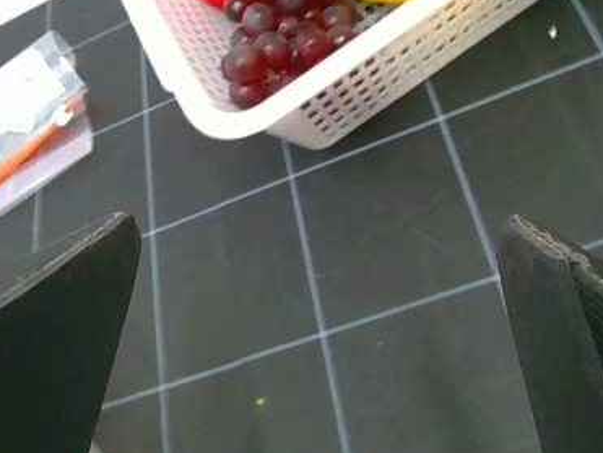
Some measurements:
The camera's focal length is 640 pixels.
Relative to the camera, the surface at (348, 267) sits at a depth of 38 centimetres.
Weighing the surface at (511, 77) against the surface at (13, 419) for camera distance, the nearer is the surface at (13, 419).
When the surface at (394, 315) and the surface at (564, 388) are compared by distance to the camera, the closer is the surface at (564, 388).
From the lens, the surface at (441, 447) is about 32 centimetres away.
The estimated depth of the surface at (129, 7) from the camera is 39 centimetres.
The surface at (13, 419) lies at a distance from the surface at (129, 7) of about 34 centimetres.
